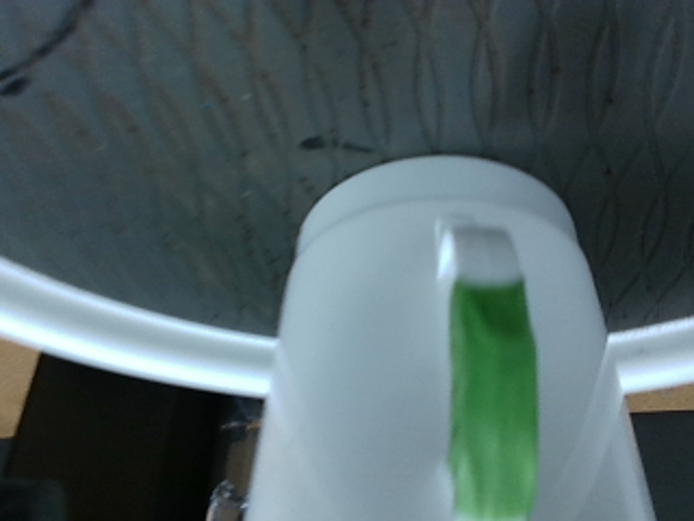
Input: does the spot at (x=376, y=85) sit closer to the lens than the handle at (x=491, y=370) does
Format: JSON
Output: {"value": false}
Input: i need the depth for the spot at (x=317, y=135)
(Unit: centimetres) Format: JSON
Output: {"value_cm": 12.8}
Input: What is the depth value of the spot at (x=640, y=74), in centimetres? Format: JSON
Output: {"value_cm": 11.5}
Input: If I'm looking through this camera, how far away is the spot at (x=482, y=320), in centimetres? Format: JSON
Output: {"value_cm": 7.0}
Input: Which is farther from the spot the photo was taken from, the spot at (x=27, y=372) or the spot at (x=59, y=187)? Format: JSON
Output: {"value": "spot at (x=27, y=372)"}
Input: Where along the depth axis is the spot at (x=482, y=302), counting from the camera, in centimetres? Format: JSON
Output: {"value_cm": 7.1}
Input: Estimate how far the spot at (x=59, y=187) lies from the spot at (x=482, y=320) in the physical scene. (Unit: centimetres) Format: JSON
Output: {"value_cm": 10.7}
